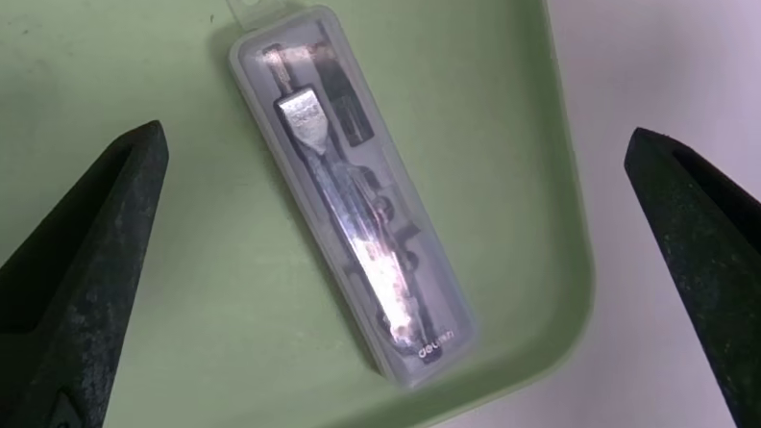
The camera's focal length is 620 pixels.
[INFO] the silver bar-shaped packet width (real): 35 millimetres
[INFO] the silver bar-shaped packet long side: 124 millimetres
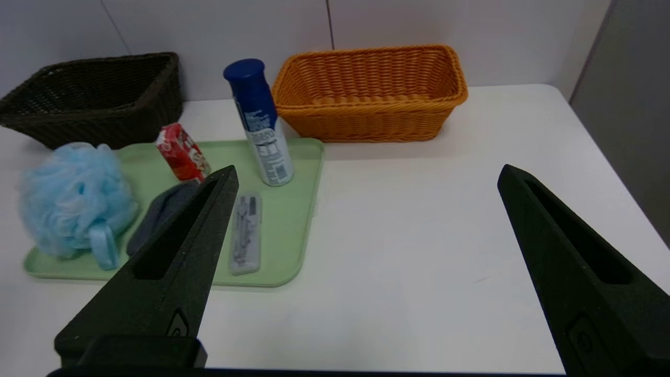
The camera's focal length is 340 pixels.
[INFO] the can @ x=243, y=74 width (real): 43 millimetres
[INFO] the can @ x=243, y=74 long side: 175 millimetres
